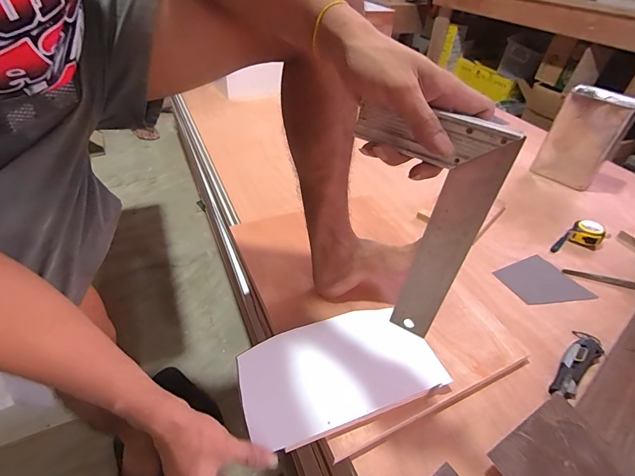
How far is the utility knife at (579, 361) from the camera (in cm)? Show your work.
Edges: (591, 335), (564, 397)
Physical span across the view: about 11.0 cm
Span in the image = sqrt((591 - 564)^2 + (397 - 335)^2) = 68 px
Focal length: about 350 px
Distance from the camera = focal length * physical span / span in the image = 350 * 11.0 / 68 = 56.6 cm
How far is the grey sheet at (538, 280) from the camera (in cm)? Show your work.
Edges: (493, 272), (597, 298)
Physical span across the view: about 21.8 cm
Span in the image = sqrt((597 - 493)^2 + (298 - 272)^2) = 107 px
Distance from the camera = focal length * physical span / span in the image = 350 * 21.8 / 107 = 71.3 cm
